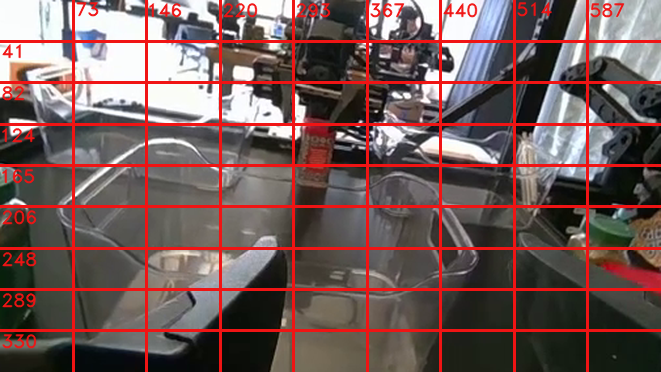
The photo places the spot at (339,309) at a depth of 25 cm.
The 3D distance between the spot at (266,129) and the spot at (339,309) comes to 45 cm.
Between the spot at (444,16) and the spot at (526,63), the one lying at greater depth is the spot at (444,16).
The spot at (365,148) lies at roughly 64 cm from the camera.
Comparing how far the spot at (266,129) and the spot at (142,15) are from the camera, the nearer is the spot at (266,129).
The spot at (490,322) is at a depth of 33 cm.
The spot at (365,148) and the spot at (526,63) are 32 cm apart.
